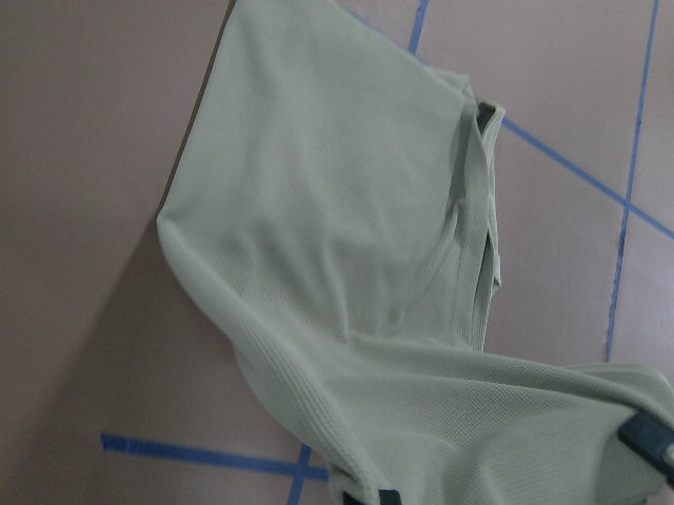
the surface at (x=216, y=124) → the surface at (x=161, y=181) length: 6.3 cm
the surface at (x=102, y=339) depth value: 34.2 cm
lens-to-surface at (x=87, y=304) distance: 33.8 cm
